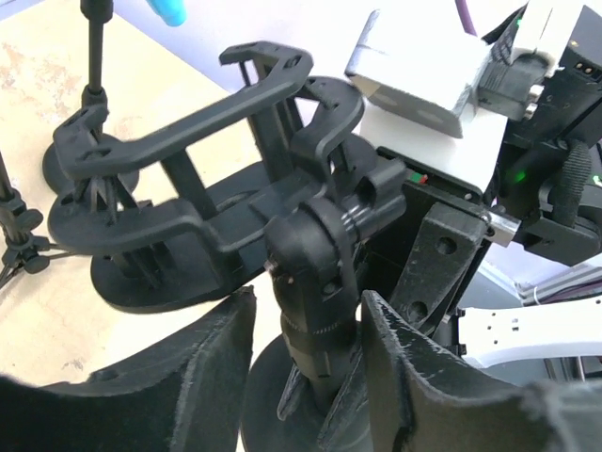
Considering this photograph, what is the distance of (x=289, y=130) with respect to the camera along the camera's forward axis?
0.114 meters

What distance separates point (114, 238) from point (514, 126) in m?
0.184

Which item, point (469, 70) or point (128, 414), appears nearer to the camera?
point (128, 414)

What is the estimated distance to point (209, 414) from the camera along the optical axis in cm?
8.5

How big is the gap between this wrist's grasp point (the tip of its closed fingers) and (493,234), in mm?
80

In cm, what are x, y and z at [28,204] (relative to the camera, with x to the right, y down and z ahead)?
(-32.3, -2.5, 50.1)

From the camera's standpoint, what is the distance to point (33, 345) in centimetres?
44.0

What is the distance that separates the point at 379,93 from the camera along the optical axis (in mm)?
143

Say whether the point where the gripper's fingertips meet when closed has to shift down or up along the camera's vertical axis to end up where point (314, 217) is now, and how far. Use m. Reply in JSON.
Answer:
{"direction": "up", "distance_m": 0.028}

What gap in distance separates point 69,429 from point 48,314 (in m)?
0.488

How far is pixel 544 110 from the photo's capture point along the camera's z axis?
0.595 feet

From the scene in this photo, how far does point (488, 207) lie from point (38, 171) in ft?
1.788

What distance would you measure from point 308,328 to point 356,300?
0.018 m

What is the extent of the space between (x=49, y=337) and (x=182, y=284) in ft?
1.385

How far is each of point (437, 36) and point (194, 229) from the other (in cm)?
9.2

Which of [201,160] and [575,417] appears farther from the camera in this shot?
[201,160]

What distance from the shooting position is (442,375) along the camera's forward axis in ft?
0.235

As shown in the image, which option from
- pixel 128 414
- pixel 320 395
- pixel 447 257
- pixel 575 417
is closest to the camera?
pixel 575 417

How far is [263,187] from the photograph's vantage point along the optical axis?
11.8 cm

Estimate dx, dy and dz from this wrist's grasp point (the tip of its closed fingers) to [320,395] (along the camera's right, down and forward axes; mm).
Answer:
(6, 50, 32)

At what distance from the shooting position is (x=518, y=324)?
1.447ft

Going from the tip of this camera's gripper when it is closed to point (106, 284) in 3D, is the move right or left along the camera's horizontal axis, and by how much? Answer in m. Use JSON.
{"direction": "left", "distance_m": 0.059}

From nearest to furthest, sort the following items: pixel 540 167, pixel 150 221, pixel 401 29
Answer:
pixel 150 221 → pixel 401 29 → pixel 540 167

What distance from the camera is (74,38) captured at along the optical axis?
0.636 metres

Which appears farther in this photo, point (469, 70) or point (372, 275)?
point (372, 275)

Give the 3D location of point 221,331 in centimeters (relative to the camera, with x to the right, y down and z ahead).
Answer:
(-1.9, 2.6, 9.9)

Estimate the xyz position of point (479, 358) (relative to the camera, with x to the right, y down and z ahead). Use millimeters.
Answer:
(209, 155, 456)
